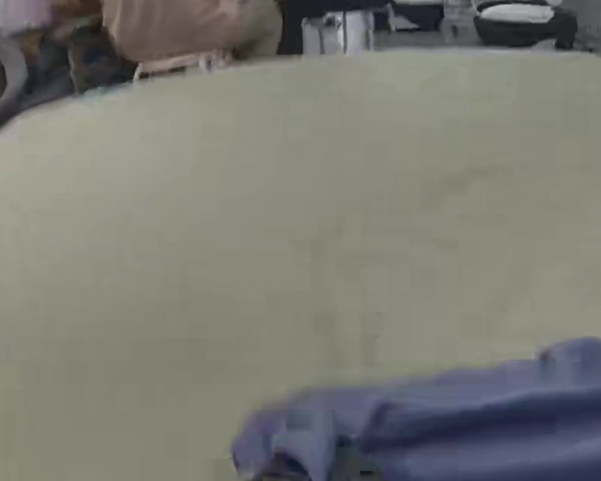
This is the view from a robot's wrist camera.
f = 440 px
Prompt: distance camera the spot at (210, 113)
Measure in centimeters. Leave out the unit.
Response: 67.0

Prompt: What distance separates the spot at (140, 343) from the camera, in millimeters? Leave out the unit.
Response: 289

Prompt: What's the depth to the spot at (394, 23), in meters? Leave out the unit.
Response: 3.253

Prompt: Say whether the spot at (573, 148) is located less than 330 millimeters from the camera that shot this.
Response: Nope.

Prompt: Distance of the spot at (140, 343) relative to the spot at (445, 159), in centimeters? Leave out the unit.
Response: 36.1

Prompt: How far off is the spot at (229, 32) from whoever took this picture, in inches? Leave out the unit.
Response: 49.5

